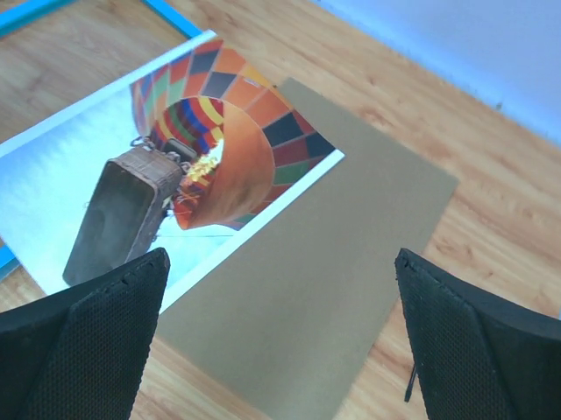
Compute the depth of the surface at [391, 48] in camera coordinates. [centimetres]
64.1
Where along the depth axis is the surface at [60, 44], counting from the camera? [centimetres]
58.1
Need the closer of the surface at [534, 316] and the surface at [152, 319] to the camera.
surface at [534, 316]
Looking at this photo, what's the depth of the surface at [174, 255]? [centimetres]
46.4
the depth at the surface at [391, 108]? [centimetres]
58.9
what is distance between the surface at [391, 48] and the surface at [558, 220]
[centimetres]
38.3
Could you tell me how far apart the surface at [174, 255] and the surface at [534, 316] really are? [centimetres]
42.7
